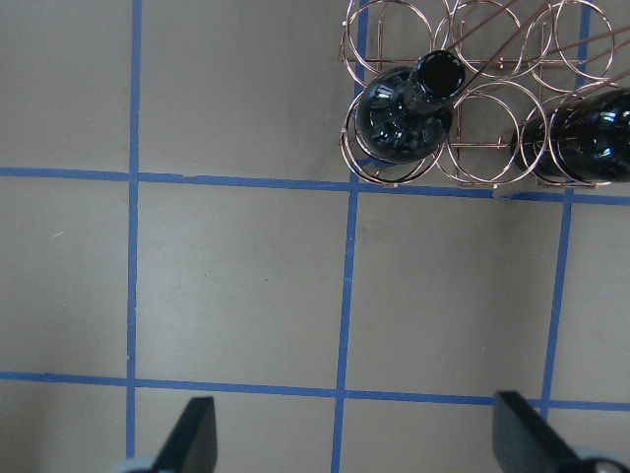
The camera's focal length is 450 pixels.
From where this photo was taken, how far away is point (389, 428), in inches? Tell me briefly.
=> Looks like 21.0 in.
What's the distance to point (262, 455) from the camera position, in inches? Tell me briefly.
=> Roughly 21.2 in from the viewpoint.
Could you estimate how far point (593, 198) is from the camera, in inches? Tell me briefly.
=> 19.8 in.
Give the depth of point (383, 16) relative to the camera. In inches, please. Answer in a sentence.
=> It's 19.0 in away.
What's the distance from my viewpoint to point (464, 404), in inches? Answer in a sentence.
=> I'd estimate 20.9 in.
Checking: how far is point (383, 16) from point (486, 116), in inches? Tell me briefly.
=> Estimated: 6.1 in.
I'd like the distance from the camera to point (563, 377). In inches, please. Tell me briefly.
=> Depth: 20.7 in.
